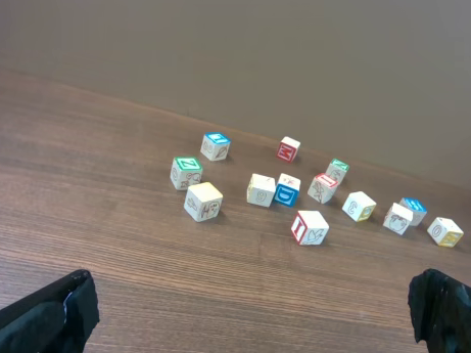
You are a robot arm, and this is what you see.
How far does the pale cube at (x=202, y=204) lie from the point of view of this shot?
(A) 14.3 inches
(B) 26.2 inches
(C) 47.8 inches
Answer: A
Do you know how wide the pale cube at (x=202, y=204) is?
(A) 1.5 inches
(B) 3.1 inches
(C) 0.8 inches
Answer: A
